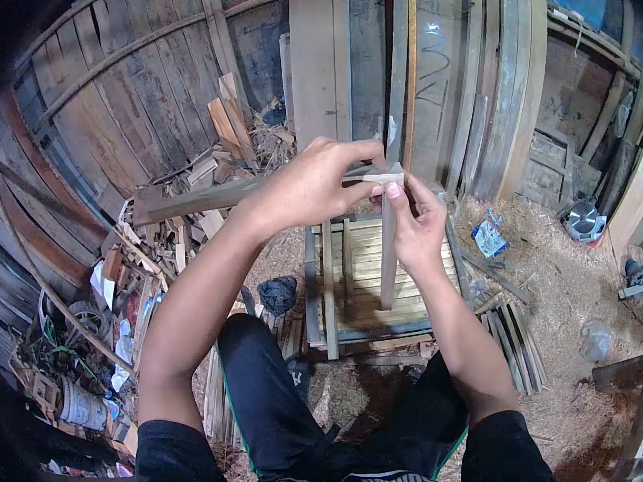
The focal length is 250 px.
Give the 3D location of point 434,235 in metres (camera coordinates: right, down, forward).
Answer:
(0.134, -0.007, 0.274)

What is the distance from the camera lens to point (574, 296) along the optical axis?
2.011ft

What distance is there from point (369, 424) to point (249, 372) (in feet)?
1.705

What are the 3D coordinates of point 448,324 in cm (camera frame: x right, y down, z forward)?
(16.7, 11.1, 28.4)

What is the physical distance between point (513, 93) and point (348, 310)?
3.509ft

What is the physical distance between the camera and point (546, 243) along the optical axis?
774 mm

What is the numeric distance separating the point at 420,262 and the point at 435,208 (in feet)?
0.227

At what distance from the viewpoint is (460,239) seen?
930 mm

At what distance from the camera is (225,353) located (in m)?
0.428

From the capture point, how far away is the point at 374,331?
0.521 meters

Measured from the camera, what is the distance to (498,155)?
2.720ft

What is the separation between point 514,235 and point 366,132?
0.852 m

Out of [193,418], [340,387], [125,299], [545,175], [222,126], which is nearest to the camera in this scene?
[193,418]

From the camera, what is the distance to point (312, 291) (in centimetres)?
60.4

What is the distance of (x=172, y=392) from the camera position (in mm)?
196

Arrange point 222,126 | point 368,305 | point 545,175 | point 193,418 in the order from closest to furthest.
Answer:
1. point 193,418
2. point 368,305
3. point 545,175
4. point 222,126

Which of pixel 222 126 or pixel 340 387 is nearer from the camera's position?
pixel 340 387

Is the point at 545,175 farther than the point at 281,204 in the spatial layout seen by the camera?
Yes

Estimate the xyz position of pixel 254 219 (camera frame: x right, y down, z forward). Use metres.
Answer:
(-0.062, -0.019, 0.223)

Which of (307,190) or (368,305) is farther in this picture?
(368,305)

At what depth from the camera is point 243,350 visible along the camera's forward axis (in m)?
0.433

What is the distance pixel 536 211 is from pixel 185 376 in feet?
4.706

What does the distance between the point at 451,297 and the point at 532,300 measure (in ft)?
2.603
